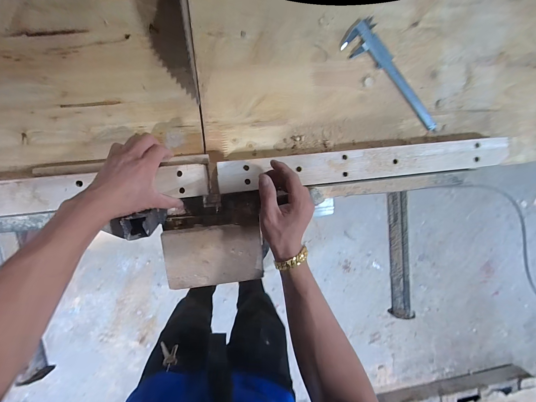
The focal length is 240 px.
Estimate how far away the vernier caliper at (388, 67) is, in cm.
42.7
